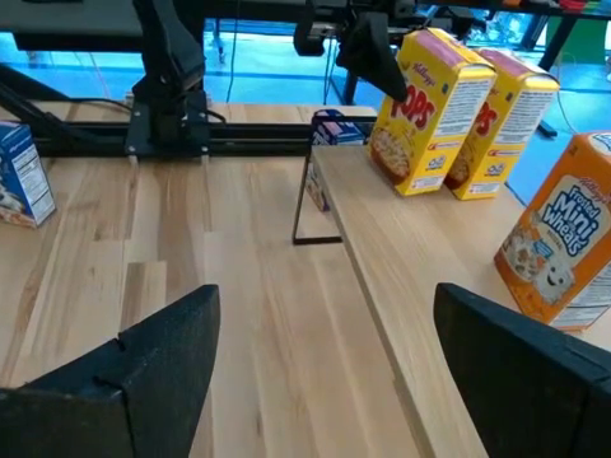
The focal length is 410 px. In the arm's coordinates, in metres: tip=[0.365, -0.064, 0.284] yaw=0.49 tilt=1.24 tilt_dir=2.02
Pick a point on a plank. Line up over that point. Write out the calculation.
Plank: pixel (400, 267)
Spot straight below the gripper: below the image
Gap right in the image ≈ 0.093 m
Gap up in the image ≈ 0.159 m
Image right, in the arm's axes = (cos(yaw), sin(yaw)) = (cos(0.49), sin(0.49)) = (0.882, 0.471)
Image up, in the arm's axes = (-sin(yaw), cos(yaw)) = (-0.471, 0.882)
Move = gap right × image right + gap up × image up = 0.093 × (0.882, 0.471) + 0.159 × (-0.471, 0.882) = (0.007, 0.184) m
Goal = tip + move = (0.365, -0.064) + (0.007, 0.184) = (0.372, 0.120) m
Distance to move = √(0.007² + 0.184²) = 0.184 m
Already lined up (within 0.02 m)? 0.184 ≥ 0.02, so no
